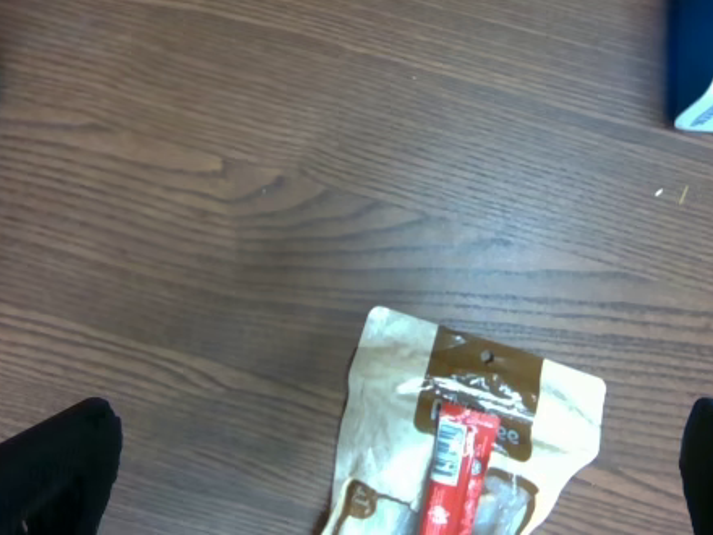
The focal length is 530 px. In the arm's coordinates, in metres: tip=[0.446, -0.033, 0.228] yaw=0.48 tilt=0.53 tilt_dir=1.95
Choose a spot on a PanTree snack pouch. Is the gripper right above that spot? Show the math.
PanTree snack pouch: at (428, 367)
Where the gripper would land: (369, 326)
Gap right in the picture: about 0.037 m
Gap up in the picture: about -0.025 m
Picture right, in the arm's axes = (cos(yaw), sin(yaw)) = (cos(0.48), sin(0.48)) = (0.887, 0.462)
Picture up, in the arm's axes = (-sin(yaw), cos(yaw)) = (-0.462, 0.887)
Move = gap right * picture right + gap up * picture up = 0.037 * (0.887, 0.462) + (-0.025) * (-0.462, 0.887) = (0.044, -0.005) m
Goal = tip + move = (0.446, -0.033) + (0.044, -0.005) = (0.490, -0.038) m
Length of the move = sqrt(0.044^2 + (-0.005)^2) = 0.044 m
Lined up (within 0.02 m)? 0.044 >= 0.02, so no
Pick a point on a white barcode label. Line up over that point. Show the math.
White barcode label: at (449, 443)
Where the gripper would land: (369, 326)
Gap right in the picture: about 0.047 m
Gap up in the picture: about -0.065 m
Picture right, in the arm's axes = (cos(yaw), sin(yaw)) = (cos(0.48), sin(0.48)) = (0.887, 0.462)
Picture up, in the arm's axes = (-sin(yaw), cos(yaw)) = (-0.462, 0.887)
Move = gap right * picture right + gap up * picture up = 0.047 * (0.887, 0.462) + (-0.065) * (-0.462, 0.887) = (0.072, -0.036) m
Goal = tip + move = (0.446, -0.033) + (0.072, -0.036) = (0.518, -0.069) m
Length of the move = sqrt(0.072^2 + (-0.036)^2) = 0.080 m
Lined up to begin with (within 0.02 m)? 0.080 >= 0.02, so no
